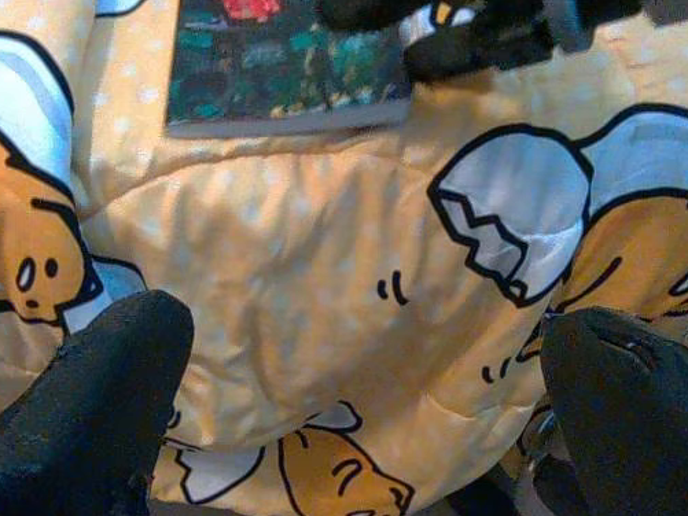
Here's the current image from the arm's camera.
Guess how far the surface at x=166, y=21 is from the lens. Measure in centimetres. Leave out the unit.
37.3
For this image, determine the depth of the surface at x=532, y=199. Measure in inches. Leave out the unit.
14.0
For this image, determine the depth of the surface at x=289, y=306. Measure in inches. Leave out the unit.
14.4
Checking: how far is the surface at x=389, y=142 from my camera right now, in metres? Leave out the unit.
0.342
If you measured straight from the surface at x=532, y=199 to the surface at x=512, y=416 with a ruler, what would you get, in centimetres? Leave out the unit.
20.6
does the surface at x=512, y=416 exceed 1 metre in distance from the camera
no
